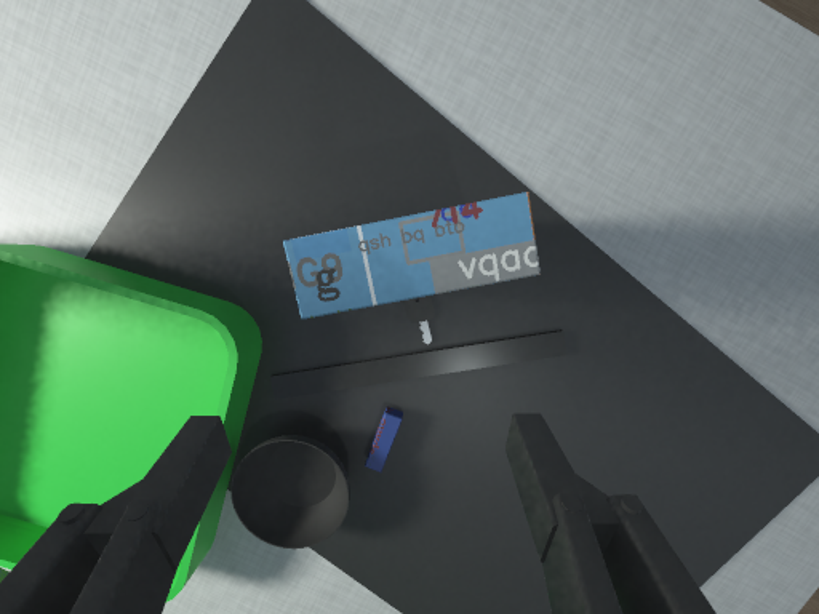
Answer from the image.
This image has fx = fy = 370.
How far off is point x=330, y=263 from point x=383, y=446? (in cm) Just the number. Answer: 22.3
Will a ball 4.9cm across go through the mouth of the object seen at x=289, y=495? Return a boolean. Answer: True
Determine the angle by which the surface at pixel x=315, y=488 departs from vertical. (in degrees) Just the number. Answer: 90
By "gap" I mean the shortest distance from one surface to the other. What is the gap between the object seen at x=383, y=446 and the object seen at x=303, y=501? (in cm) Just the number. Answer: 1.7
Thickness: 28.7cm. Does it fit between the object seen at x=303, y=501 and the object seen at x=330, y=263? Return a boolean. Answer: False
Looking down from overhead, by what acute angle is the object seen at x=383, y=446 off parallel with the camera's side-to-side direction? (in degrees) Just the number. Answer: 69
